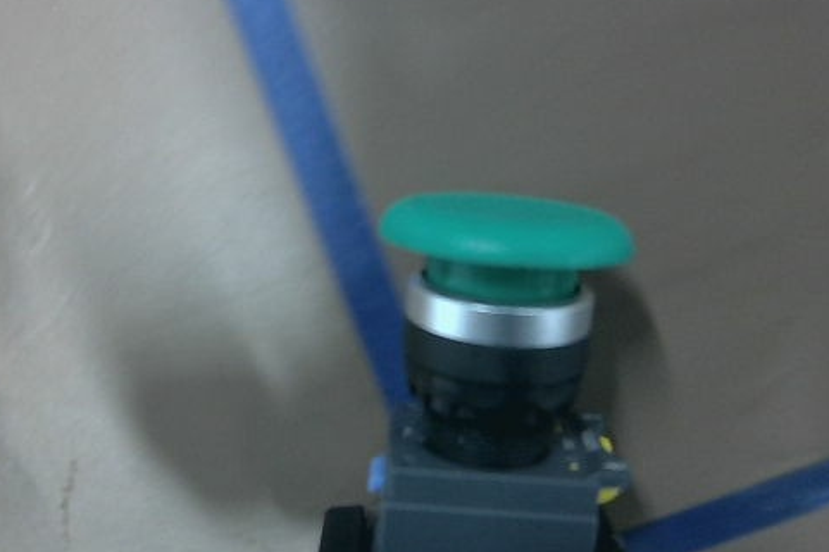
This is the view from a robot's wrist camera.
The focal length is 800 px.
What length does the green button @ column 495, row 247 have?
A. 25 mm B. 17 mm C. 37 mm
C
